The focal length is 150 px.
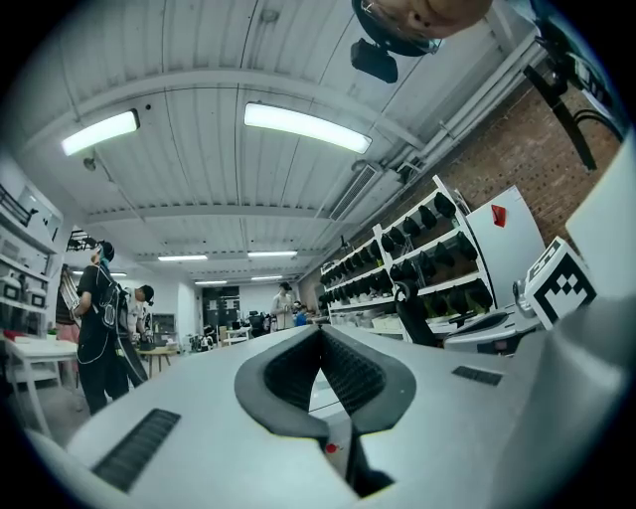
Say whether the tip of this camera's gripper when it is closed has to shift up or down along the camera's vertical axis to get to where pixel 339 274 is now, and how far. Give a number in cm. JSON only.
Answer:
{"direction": "down", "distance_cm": 39.3}

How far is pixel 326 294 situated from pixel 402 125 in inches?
135.12

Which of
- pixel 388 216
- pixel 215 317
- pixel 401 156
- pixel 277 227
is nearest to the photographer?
pixel 401 156

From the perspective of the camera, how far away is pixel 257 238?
143.57 inches

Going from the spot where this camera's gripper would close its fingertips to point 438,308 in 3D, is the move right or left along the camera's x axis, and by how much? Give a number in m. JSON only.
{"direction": "right", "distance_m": 1.183}

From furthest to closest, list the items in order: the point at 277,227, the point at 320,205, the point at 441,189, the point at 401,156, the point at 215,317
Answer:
the point at 215,317 → the point at 277,227 → the point at 320,205 → the point at 401,156 → the point at 441,189

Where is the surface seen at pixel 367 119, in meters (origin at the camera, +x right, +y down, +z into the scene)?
(0.630, -1.623, 1.415)

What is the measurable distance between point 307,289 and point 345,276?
2666 millimetres

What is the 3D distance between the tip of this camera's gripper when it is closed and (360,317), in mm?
2619

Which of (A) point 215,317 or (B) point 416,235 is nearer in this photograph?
(B) point 416,235

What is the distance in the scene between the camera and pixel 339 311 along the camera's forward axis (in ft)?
10.42

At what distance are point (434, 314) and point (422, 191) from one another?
5.813ft

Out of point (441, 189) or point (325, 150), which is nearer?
point (441, 189)

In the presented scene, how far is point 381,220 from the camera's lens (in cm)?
275.4

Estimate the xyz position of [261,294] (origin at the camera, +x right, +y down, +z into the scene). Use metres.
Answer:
(-1.916, 1.507, 5.071)

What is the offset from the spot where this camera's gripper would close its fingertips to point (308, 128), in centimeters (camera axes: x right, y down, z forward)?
(-7.0, -116.6, 100.6)

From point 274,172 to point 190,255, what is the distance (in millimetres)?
2752

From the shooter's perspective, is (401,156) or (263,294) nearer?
(401,156)

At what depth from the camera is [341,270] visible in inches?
112.17

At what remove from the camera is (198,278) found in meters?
4.47

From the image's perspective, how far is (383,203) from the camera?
2544 mm

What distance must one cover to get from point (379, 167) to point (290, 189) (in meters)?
1.43

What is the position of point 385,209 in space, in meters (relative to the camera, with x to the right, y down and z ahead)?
(1.314, -0.822, 2.623)

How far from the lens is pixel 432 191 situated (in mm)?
1773

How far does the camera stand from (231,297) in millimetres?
4753

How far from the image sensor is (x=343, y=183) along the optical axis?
8.000 ft

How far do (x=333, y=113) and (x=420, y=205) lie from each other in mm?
1410
